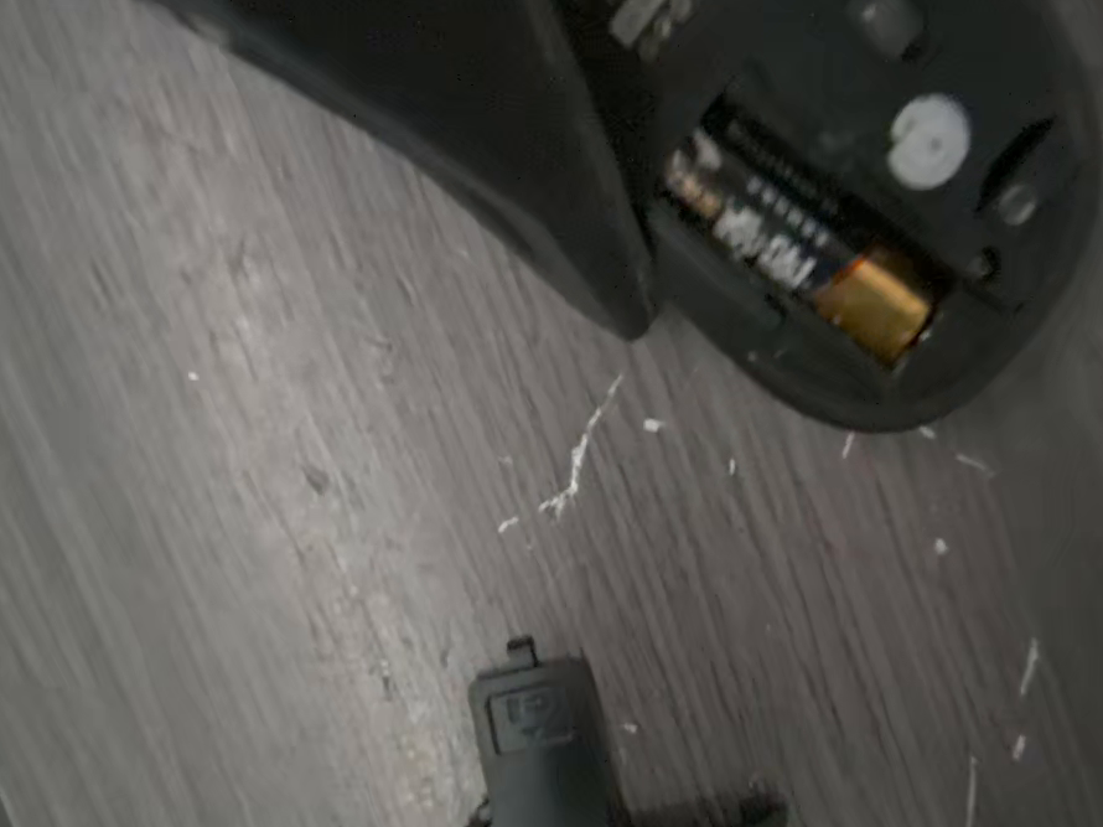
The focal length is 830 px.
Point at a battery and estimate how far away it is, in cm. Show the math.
Location: (729, 182)
Edge pixels: (687, 142), (917, 338)
Size in pixels = sqrt((917 - 687)^2 + (338 - 142)^2) = 302 px
Actual size ≈ 4.0 cm
Depth = focal length * actual size / size in pixels = 830 * 4.0 / 302 = 11.0 cm
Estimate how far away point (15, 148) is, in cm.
13.7
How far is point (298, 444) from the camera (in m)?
0.142
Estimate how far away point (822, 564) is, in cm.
14.5
